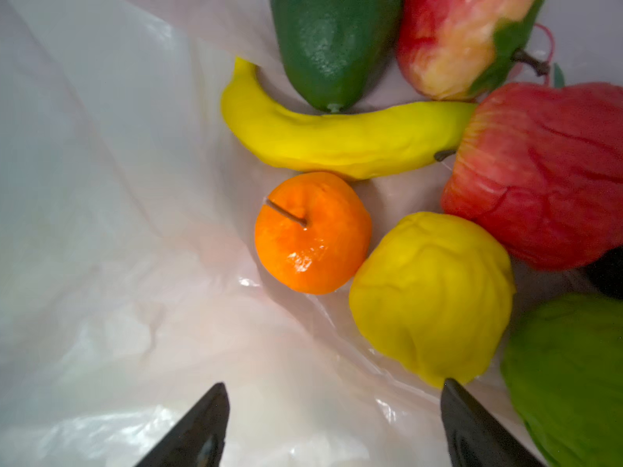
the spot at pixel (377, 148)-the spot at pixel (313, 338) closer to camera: the spot at pixel (377, 148)
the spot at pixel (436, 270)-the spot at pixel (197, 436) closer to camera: the spot at pixel (197, 436)
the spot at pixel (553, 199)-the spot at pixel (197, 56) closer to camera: the spot at pixel (553, 199)
